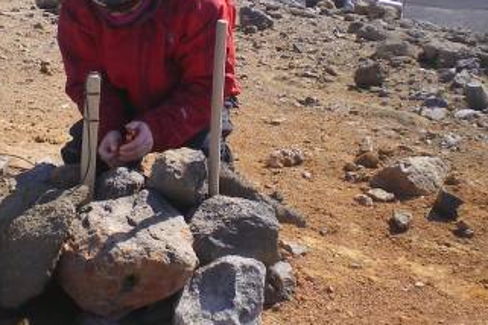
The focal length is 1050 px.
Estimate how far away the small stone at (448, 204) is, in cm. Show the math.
Edge pixels: (448, 190), (437, 221)
Actual size ≈ 12.3 cm
Apparent size = √((448 - 437)² + (221 - 190)²) = 33 px
Depth = focal length · actual size / apparent size = 1050 · 12.3 / 33 = 391.4 cm
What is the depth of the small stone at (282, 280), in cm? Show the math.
Edge pixels: (278, 260), (278, 304)
Actual size ≈ 13.2 cm
Apparent size = 304 - 260 = 44 px
Depth = focal length · actual size / apparent size = 1050 · 13.2 / 44 = 315.0 cm
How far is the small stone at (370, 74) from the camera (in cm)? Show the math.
Edge pixels: (353, 75), (386, 74)
Actual size ≈ 19.7 cm
Apparent size = √((386 - 353)² + (75 - 74)²) = 33 px
Depth = focal length · actual size / apparent size = 1050 · 19.7 / 33 = 626.8 cm
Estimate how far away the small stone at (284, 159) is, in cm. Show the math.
Edge pixels: (265, 159), (304, 157)
Actual size ≈ 17.1 cm
Apparent size = √((304 - 265)² + (159 - 157)²) = 39 px
Depth = focal length · actual size / apparent size = 1050 · 17.1 / 39 = 460.4 cm
